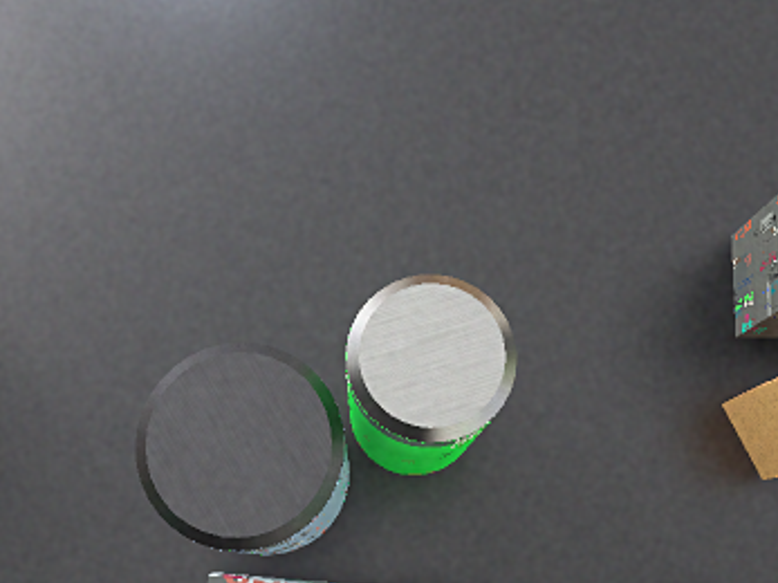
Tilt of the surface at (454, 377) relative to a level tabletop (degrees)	0
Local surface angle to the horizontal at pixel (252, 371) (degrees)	0
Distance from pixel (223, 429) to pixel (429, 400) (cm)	6.5
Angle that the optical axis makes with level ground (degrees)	76
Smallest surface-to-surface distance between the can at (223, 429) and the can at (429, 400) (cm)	0.6
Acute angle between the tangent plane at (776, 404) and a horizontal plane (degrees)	90
